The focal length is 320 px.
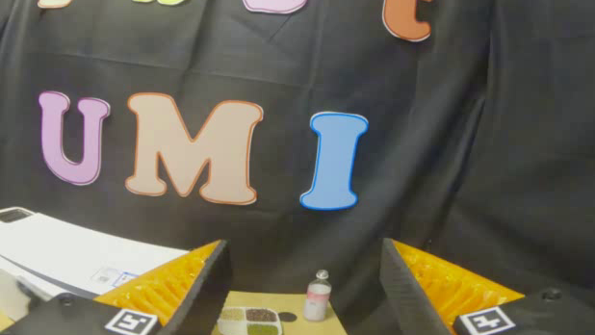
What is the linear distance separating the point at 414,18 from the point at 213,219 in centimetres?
85.8

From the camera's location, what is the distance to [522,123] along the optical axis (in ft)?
2.159

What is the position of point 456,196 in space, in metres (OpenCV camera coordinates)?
(0.477, 0.119, 0.843)

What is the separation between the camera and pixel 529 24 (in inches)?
24.39

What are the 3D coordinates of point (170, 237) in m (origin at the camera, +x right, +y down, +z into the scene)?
(-0.354, 0.236, 0.804)

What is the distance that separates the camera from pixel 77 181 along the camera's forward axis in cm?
75.9

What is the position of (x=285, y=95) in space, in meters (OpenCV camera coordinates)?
(-0.032, -0.207, 0.766)

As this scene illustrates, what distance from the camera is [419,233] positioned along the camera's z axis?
871 mm

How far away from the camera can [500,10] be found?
718mm

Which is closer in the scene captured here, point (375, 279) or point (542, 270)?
point (542, 270)

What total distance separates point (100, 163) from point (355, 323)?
0.968 meters

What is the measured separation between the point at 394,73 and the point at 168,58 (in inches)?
24.74

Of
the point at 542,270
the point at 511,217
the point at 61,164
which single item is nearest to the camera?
the point at 542,270

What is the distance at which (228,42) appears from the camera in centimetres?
73.7

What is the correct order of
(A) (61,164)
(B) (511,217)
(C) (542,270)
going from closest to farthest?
(C) (542,270) < (B) (511,217) < (A) (61,164)

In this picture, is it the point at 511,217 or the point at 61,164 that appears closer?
the point at 511,217

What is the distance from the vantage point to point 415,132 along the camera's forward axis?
80.0cm

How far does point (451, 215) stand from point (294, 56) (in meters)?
0.700

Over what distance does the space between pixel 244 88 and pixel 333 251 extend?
565 millimetres

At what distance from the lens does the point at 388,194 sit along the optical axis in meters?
0.824

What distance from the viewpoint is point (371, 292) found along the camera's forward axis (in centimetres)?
88.6

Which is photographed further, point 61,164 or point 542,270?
point 61,164

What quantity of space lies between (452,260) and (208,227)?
0.707m
